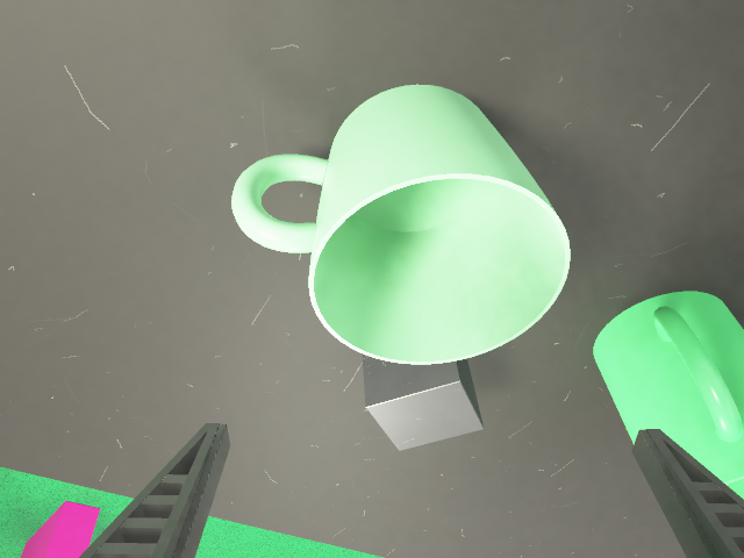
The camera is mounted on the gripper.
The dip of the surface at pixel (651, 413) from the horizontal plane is 90 degrees.
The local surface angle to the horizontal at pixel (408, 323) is 86 degrees.
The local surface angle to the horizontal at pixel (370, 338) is 87 degrees.
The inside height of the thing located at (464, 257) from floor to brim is 7.1cm.
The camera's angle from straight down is 44 degrees.
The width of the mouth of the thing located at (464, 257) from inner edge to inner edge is 8.2cm.
